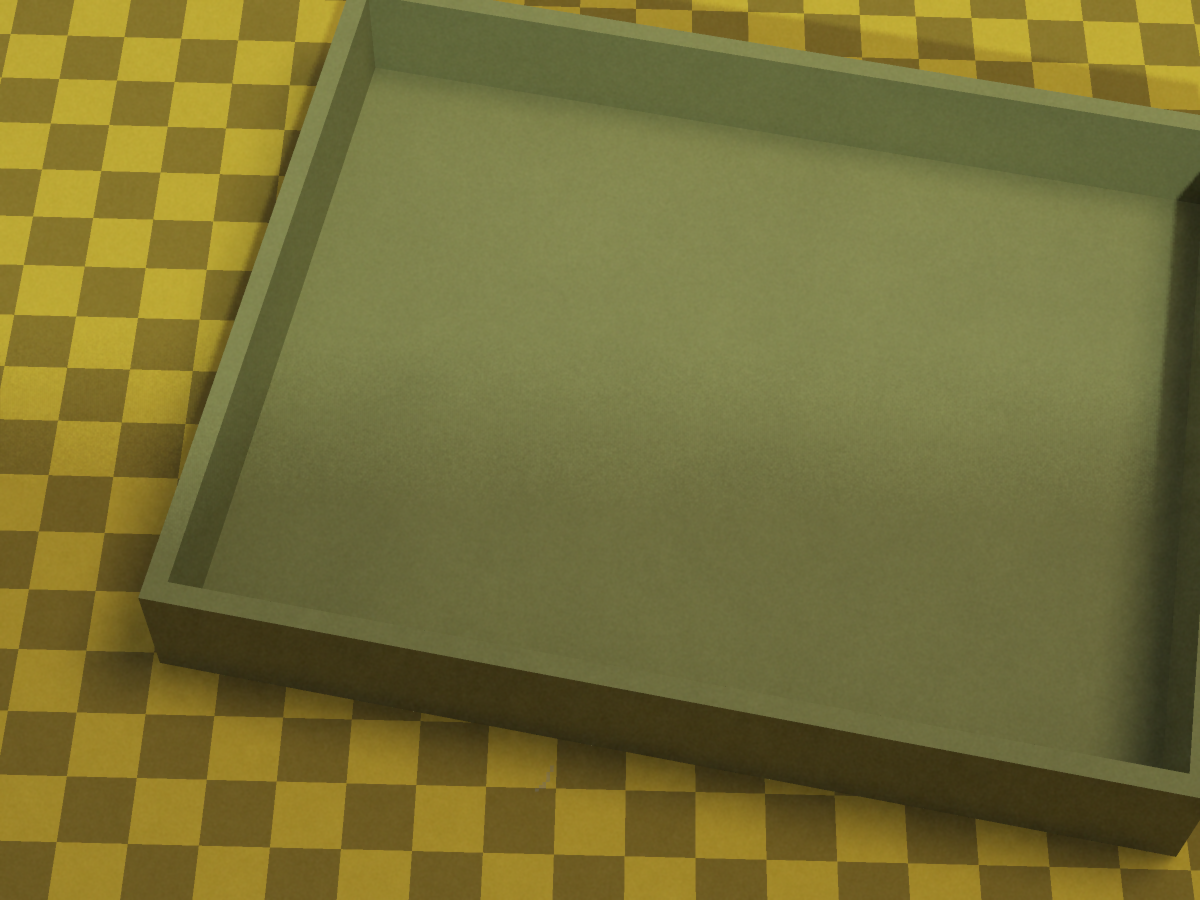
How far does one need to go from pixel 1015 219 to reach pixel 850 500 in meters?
0.08

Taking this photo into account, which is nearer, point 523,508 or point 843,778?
point 843,778

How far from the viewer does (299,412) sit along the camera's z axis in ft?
1.44

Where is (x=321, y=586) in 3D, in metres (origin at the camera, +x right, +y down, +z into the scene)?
(-0.052, 0.025, 0.417)

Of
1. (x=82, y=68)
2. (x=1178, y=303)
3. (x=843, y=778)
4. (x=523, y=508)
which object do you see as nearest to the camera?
(x=843, y=778)

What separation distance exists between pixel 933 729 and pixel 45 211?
0.708 ft

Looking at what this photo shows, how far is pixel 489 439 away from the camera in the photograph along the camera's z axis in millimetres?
435

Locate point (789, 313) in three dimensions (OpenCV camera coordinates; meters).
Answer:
(0.038, -0.028, 0.452)

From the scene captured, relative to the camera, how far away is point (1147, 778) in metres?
0.38

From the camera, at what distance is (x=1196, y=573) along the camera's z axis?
402 millimetres

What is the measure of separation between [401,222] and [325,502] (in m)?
0.07

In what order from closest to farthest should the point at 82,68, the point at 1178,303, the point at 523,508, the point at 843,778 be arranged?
the point at 843,778, the point at 523,508, the point at 1178,303, the point at 82,68

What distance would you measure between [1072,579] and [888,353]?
60 mm

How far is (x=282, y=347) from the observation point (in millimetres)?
445

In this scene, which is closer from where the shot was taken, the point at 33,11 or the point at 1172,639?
the point at 1172,639

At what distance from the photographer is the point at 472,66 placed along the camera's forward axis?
47.8 centimetres

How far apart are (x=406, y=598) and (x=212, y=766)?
0.05 m

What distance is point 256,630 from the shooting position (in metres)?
0.39

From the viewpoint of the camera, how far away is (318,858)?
15.44 inches

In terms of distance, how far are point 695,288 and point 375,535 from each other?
8.5 cm

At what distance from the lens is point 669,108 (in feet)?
1.56

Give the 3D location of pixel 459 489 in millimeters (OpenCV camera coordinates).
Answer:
(-27, 8, 429)

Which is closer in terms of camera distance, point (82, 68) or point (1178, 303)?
point (1178, 303)
